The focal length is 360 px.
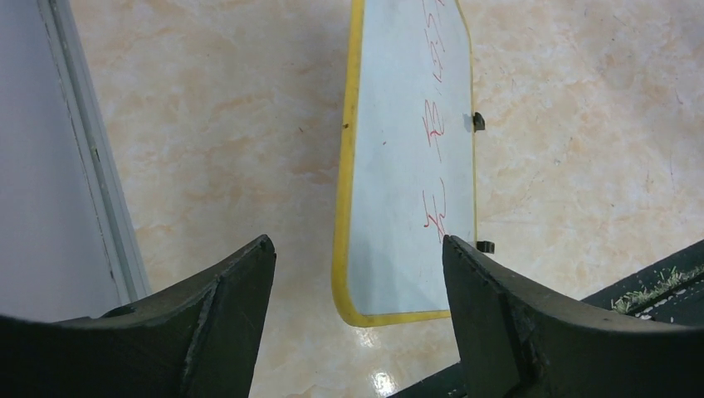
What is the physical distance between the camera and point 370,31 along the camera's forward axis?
19.5 centimetres

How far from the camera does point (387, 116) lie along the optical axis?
20.8 cm

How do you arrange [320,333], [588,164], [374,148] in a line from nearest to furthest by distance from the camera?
1. [374,148]
2. [320,333]
3. [588,164]

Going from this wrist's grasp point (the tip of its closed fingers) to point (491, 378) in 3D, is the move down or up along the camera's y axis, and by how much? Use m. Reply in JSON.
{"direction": "down", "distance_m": 0.028}

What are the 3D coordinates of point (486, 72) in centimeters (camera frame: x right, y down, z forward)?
(17.5, -17.4, 48.9)

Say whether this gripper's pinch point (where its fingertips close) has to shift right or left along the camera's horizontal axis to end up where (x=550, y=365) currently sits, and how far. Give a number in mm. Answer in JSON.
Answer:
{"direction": "right", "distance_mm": 35}

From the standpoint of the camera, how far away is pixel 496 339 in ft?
0.29

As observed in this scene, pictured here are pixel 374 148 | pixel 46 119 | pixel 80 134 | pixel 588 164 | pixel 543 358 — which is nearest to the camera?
pixel 543 358

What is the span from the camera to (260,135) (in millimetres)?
430

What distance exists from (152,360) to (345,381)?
354 millimetres

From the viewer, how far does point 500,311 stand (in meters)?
0.09

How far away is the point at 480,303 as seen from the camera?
0.10m

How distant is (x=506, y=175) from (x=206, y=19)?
0.44 meters

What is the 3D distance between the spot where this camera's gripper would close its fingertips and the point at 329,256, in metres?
0.26

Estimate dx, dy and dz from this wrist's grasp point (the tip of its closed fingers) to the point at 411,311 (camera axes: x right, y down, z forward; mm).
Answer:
(33, 51, 74)

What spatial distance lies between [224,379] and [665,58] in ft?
2.33

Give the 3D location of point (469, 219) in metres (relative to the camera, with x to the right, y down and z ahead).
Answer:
(0.122, 0.022, 0.394)

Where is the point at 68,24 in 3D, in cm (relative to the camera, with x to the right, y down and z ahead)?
(-36.6, -22.1, 44.8)

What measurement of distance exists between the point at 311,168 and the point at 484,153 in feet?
0.72

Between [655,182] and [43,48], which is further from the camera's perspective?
[655,182]

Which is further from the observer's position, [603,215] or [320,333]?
[603,215]

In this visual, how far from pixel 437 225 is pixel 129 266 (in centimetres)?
36.4

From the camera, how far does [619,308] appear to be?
1.444 feet

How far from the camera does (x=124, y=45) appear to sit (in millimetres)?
438

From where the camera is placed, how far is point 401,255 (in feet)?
0.71

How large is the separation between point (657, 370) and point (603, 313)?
3.5cm

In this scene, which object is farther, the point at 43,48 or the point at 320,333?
the point at 43,48
